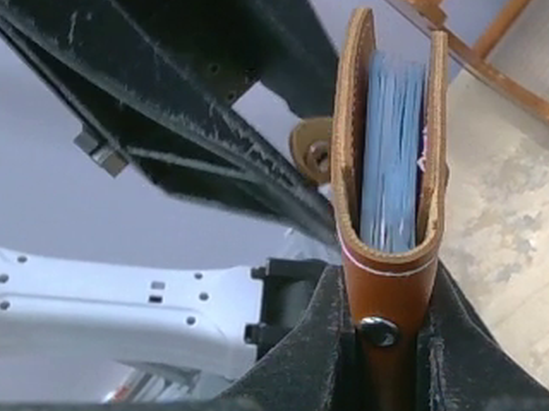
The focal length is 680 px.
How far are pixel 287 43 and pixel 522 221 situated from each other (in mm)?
371

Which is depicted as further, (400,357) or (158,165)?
(158,165)

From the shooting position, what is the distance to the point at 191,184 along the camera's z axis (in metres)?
0.226

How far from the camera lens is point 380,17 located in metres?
0.663

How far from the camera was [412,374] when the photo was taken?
0.280ft

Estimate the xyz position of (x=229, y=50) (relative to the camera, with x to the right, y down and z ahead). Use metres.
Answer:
(-0.014, -0.050, 0.222)

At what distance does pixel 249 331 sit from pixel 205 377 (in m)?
0.388

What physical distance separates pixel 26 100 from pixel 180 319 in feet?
1.059

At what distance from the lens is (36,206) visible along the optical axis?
717 mm

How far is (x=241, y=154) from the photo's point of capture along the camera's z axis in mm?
183

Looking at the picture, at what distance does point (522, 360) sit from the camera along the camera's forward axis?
44.6 cm

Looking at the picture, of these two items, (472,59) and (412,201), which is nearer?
(412,201)

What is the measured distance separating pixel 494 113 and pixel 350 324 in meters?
0.530

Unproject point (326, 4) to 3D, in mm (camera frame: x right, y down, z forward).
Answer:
(51, -194, 652)

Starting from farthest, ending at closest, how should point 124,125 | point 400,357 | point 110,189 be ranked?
point 110,189 → point 124,125 → point 400,357

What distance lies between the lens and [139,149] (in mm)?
213

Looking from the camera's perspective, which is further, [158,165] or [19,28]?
[158,165]

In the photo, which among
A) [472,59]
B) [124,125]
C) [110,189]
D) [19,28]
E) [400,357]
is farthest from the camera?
[110,189]

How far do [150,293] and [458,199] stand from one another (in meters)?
0.283

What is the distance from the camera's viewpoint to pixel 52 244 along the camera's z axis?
2.441 ft

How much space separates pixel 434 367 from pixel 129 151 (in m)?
0.148

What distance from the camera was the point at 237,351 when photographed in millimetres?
431

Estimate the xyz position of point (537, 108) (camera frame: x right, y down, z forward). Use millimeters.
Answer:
(200, -74, 490)
